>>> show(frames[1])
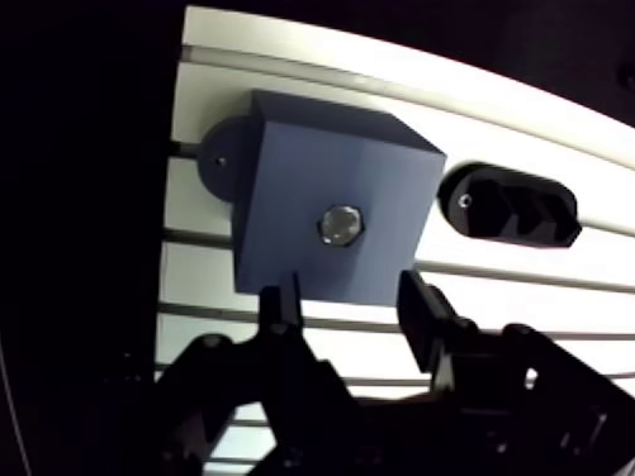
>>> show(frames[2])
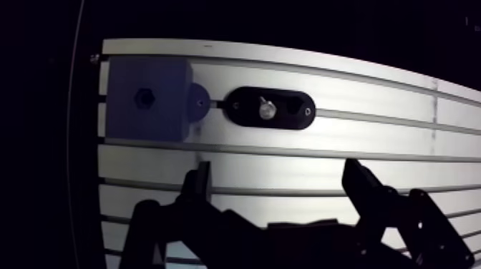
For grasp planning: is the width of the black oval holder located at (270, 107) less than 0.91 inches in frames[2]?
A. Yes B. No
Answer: B
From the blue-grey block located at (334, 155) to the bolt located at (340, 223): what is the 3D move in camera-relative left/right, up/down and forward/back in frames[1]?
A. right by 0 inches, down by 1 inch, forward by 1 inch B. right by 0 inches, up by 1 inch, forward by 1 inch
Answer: A
